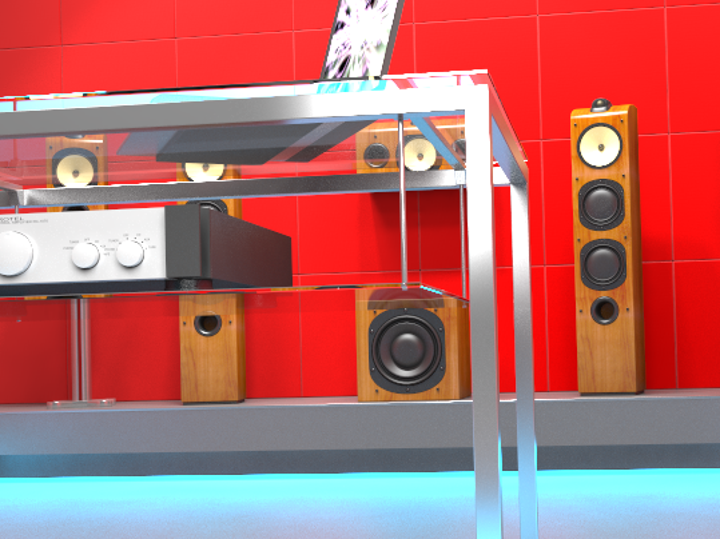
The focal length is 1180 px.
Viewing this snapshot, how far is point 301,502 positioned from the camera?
3355 mm

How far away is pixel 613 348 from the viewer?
13.3 feet

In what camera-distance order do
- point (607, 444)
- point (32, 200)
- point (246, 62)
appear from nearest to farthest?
1. point (32, 200)
2. point (607, 444)
3. point (246, 62)

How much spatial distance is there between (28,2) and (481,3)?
75.7 inches

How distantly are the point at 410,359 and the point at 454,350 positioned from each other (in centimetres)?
16

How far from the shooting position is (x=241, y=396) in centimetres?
441

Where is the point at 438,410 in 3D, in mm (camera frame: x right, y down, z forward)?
(261, 467, 3904)

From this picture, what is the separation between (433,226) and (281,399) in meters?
0.92

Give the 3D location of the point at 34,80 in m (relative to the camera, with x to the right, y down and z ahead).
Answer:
(-1.36, -0.79, 5.16)

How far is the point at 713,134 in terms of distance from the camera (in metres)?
4.54

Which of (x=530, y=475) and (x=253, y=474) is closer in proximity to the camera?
(x=530, y=475)

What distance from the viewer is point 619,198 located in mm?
4071

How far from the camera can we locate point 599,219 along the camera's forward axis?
13.4ft

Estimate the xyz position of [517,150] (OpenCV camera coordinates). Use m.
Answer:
(0.20, -0.15, 1.53)

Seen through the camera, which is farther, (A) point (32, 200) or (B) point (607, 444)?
(B) point (607, 444)

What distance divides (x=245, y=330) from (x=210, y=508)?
166cm

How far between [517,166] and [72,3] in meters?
3.98

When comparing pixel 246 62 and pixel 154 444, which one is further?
pixel 246 62

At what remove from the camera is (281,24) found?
16.2 feet

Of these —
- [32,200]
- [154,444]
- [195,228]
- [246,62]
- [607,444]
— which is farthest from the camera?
[246,62]

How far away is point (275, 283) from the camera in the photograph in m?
1.54

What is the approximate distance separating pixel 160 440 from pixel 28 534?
1.20 meters

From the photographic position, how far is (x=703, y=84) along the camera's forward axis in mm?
4563
